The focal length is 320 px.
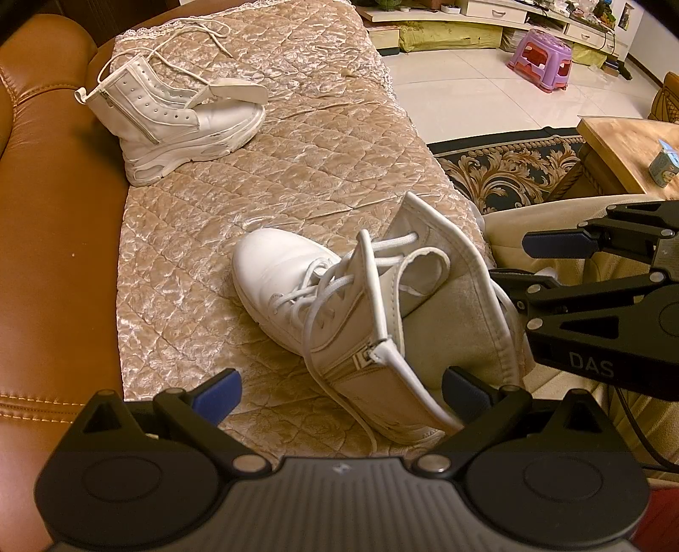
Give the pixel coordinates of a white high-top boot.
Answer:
(297,294)

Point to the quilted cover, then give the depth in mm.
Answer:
(297, 139), 452 mm

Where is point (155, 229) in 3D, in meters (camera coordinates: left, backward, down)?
(0.282, -0.408, -0.100)

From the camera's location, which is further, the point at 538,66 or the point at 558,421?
the point at 538,66

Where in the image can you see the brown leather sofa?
(51,237)

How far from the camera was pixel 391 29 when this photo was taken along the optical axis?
3.578ft

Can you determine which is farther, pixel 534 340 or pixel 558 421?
pixel 534 340

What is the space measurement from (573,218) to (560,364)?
0.943 feet

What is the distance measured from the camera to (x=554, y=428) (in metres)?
0.062

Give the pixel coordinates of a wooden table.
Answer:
(629,153)

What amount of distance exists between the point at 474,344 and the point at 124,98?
1.659ft

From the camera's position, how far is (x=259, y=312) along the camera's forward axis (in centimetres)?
29.5

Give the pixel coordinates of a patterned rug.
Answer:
(509, 170)

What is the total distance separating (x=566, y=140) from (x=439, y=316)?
4.715 ft

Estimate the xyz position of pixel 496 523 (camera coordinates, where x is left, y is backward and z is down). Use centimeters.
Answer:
(-2.7, -4.0, 4.0)

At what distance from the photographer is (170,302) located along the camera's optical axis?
0.362 m

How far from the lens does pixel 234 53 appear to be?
16.85 inches

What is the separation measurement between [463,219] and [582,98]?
71.93 inches

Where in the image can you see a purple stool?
(547, 54)

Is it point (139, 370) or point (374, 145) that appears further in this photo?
point (374, 145)

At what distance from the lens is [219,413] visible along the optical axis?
0.113 metres

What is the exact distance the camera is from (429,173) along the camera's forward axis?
428 millimetres

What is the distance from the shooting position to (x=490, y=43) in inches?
49.85
